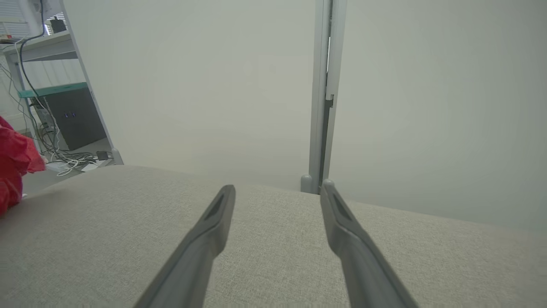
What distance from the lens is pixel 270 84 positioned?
639 millimetres

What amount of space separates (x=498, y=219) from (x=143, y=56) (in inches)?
48.23

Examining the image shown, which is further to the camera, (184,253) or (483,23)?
(483,23)

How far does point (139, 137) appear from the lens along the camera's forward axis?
3.114 ft

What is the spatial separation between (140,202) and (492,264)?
1.740ft

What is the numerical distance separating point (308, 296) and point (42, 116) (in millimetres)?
2435

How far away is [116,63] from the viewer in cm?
80.2

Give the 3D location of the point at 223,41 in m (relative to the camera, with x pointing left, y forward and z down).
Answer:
(0.147, 0.631, -0.390)

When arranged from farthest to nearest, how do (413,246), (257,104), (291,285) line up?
(257,104), (413,246), (291,285)

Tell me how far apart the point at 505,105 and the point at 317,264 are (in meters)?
0.564

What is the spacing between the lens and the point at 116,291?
0.222 metres

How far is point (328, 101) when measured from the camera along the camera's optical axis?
2.002 ft

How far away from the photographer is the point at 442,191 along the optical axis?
576 mm

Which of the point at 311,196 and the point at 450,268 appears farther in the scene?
the point at 311,196

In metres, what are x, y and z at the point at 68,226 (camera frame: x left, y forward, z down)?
(0.322, 0.323, 0.087)

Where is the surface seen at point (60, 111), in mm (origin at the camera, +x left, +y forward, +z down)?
(1689, 1619, -479)

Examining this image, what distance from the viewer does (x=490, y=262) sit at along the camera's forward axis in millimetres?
248

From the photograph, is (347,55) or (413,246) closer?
(413,246)

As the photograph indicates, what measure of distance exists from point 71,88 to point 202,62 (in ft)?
5.904

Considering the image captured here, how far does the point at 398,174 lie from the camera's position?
60.5 centimetres

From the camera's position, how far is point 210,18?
614 mm

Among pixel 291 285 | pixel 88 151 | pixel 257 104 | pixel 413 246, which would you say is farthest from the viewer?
pixel 88 151

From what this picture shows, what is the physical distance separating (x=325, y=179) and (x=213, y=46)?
55.0 cm
